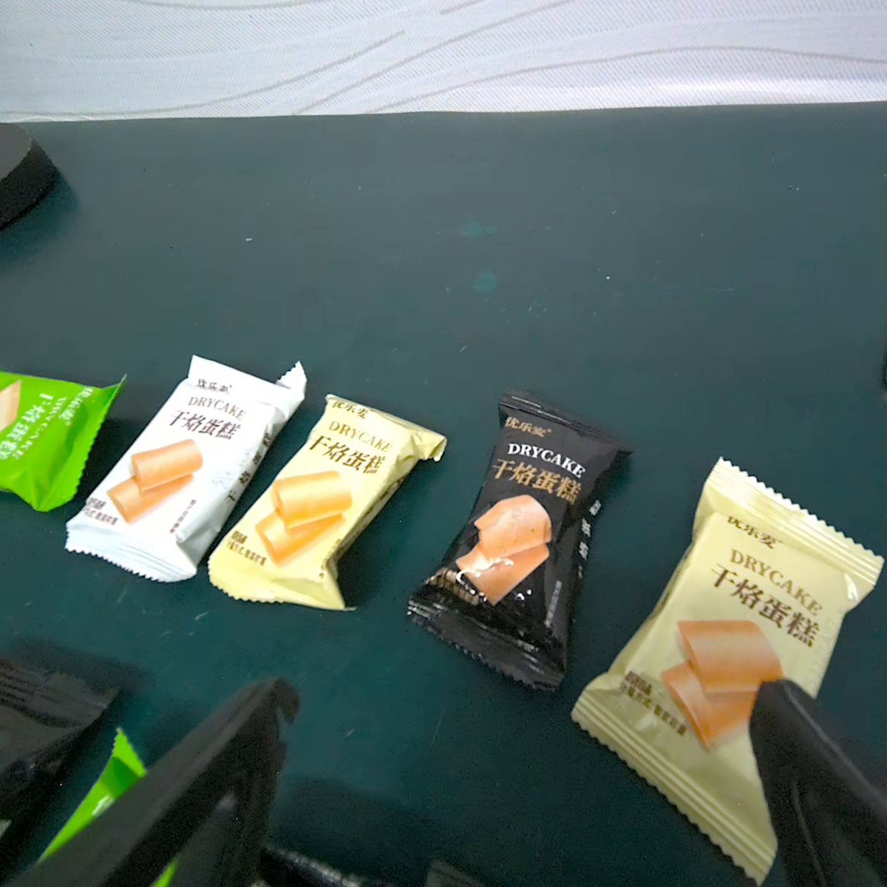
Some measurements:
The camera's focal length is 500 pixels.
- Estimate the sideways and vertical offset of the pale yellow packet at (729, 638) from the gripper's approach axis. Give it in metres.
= 0.071 right; 0.034 down
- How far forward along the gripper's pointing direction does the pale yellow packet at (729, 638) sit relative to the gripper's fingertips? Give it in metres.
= 0.051
